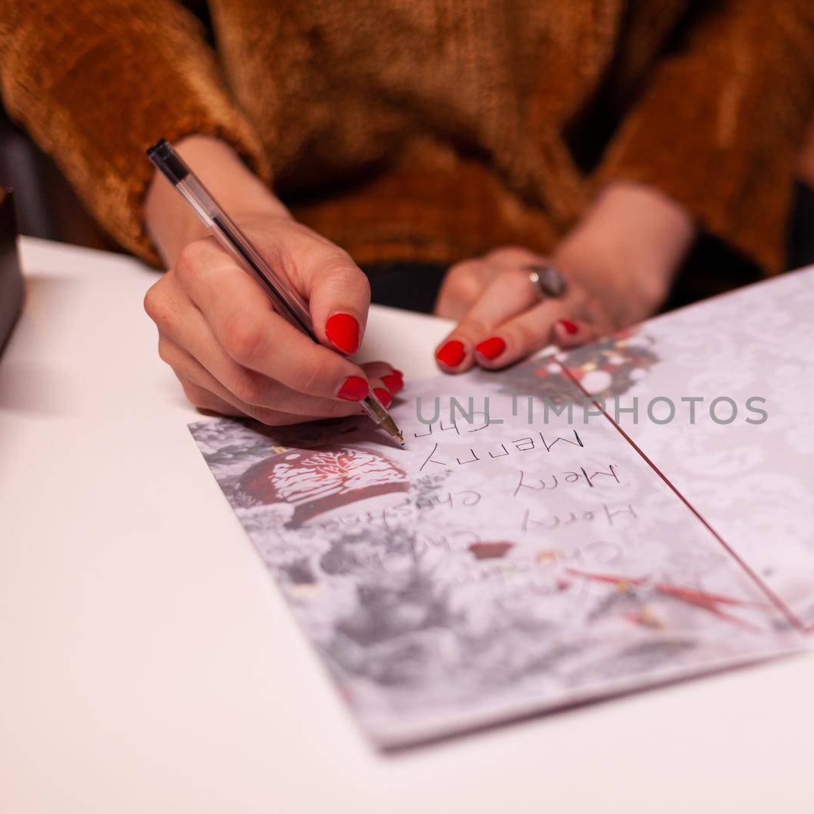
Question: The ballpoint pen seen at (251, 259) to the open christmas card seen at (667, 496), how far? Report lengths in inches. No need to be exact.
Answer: 6in

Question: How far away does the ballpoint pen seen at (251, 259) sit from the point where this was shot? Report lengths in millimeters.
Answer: 431mm

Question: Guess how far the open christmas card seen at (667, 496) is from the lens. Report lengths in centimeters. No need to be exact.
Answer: 42cm

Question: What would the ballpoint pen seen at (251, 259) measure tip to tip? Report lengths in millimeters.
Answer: 131mm

